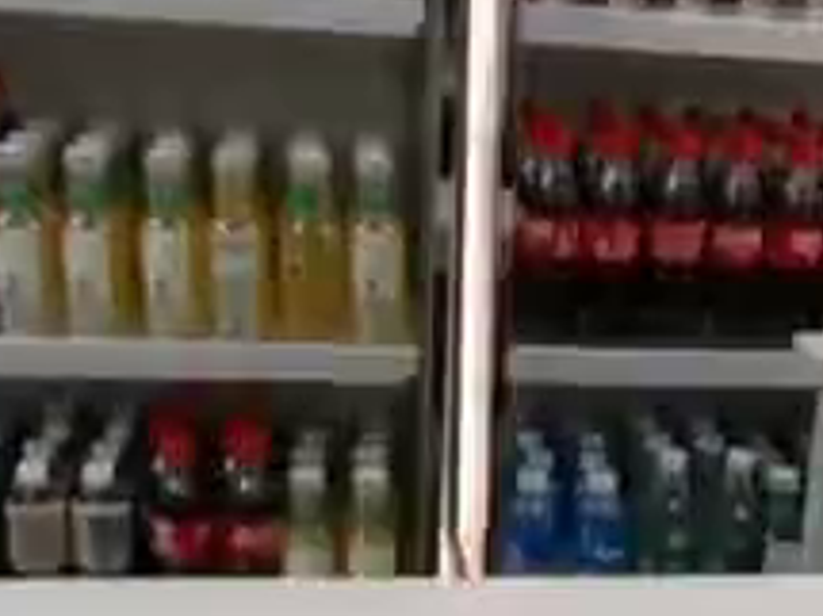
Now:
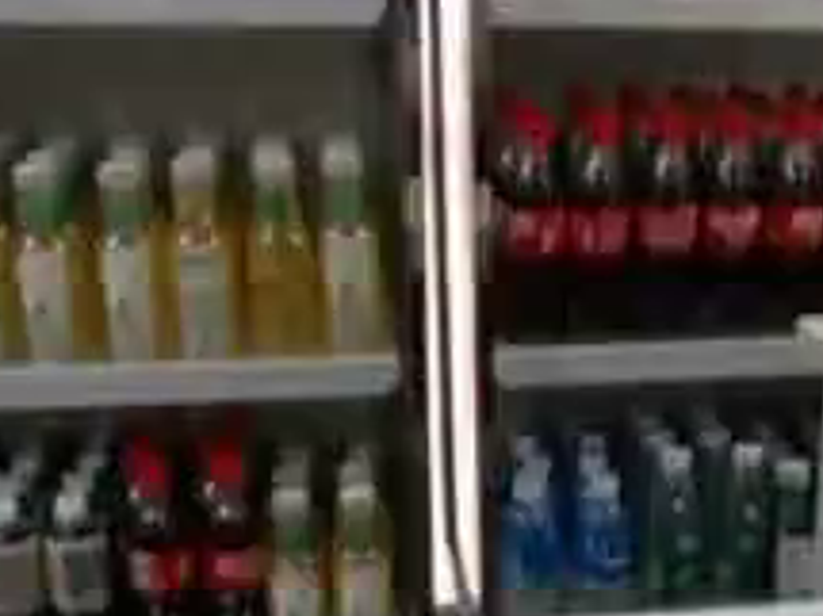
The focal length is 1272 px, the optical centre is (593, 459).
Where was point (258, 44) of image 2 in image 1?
[296, 45]
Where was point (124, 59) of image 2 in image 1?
[168, 52]
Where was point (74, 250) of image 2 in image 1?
[118, 231]
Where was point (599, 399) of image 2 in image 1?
[602, 399]
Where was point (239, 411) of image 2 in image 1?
[262, 391]
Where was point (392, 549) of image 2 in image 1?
[399, 532]
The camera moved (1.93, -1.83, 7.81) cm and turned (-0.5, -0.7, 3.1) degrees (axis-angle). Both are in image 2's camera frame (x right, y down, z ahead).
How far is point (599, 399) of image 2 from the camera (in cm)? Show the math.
Match in image 1: (602, 399)
Lens distortion: small
Corrected for the turn = (602, 399) rotated by (0.5, 0.7, -3.1) degrees = (614, 387)
Parallax in x = 614 − 599 = 15 px
Pixels from centre = 614 − 593 = 21 px
Depth = (focal length × move right − pixels from centre × move ahead) ÷ parallax = (1272 × 1.93 − 21 × 7.81) ÷ 15 = (2454.96 − 164.01) ÷ 15 = 2290.95 ÷ 15 = 152.7 cm
